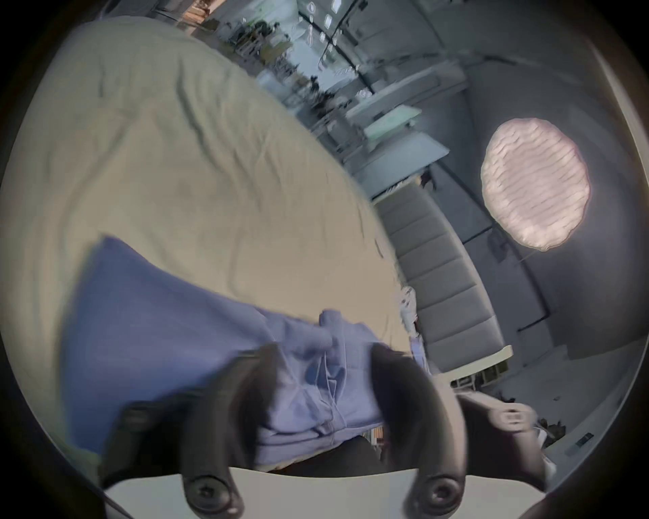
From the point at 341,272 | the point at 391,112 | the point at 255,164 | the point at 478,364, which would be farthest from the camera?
the point at 391,112

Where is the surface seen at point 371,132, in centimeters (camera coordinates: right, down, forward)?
(99.8, -274.6, 347.9)

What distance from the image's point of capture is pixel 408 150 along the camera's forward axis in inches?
110.74

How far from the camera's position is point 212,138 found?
0.22 metres

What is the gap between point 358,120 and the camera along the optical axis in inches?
186.41

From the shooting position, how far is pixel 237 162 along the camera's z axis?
0.835 feet

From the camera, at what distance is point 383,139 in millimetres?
3516

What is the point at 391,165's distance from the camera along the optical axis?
2.91m

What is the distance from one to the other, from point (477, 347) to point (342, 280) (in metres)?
0.73

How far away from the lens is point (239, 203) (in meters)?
0.22

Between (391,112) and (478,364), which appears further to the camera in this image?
(391,112)

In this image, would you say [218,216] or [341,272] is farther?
[341,272]

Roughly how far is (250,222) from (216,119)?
0.23 metres

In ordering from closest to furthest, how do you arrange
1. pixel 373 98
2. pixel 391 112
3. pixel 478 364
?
pixel 478 364, pixel 391 112, pixel 373 98

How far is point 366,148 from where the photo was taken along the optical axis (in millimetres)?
3374

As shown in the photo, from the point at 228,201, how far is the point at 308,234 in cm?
16.6

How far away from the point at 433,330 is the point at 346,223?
622 millimetres

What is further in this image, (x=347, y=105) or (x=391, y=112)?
(x=347, y=105)

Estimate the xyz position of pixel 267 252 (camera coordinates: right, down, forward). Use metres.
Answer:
(-0.071, -0.010, 0.234)

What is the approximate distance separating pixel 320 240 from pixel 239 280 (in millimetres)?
218

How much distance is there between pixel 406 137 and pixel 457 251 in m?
3.41

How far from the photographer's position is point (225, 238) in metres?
0.18

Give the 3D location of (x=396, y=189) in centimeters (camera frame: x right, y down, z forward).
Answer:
(49.3, -49.2, 121.5)
